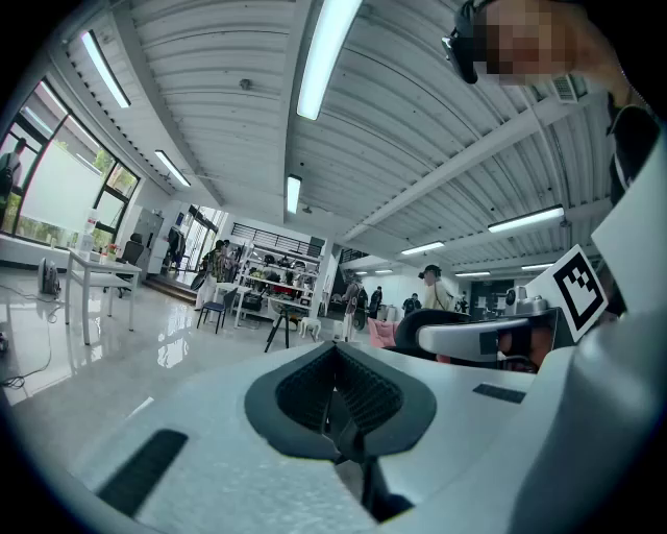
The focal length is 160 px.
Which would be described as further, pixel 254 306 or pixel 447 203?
pixel 254 306

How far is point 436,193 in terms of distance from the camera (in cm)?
207.1

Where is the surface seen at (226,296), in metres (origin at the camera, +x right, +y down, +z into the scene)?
(-1.656, 0.513, 2.188)

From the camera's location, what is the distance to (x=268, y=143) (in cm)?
180.0

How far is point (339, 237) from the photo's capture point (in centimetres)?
476.4

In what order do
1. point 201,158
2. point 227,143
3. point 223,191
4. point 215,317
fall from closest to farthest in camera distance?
1. point 227,143
2. point 201,158
3. point 215,317
4. point 223,191

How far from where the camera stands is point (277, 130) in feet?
5.186

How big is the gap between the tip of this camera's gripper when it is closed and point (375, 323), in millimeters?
2239

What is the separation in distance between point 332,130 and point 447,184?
5.641ft

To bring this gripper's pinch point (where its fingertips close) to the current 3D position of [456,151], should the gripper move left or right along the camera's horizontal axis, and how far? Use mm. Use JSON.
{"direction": "right", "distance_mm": 1426}

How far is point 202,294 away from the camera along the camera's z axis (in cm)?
284.6

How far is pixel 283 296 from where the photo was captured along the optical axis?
3.948 m

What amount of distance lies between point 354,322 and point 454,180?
3106 mm

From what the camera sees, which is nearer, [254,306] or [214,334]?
[214,334]

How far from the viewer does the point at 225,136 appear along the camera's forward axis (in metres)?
1.648

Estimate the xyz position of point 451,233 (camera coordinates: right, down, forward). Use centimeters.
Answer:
(268.7, -69.9, 300.1)

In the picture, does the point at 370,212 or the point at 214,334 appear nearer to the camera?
the point at 214,334

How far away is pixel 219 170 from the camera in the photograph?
8.121ft

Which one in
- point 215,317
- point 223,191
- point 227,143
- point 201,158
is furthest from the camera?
point 223,191

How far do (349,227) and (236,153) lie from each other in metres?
3.094

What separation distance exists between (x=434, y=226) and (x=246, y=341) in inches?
166.13

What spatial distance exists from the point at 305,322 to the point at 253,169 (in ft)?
10.539

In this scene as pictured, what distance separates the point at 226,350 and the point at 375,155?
3263 mm

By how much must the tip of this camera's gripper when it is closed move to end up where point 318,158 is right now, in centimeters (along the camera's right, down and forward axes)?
(-20.2, -158.2, 189.9)

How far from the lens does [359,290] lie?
327.2 cm

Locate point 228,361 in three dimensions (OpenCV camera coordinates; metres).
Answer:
(-1.249, 1.180, 1.529)

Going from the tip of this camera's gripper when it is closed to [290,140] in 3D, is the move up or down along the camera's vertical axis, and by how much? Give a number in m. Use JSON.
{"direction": "up", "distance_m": 1.697}
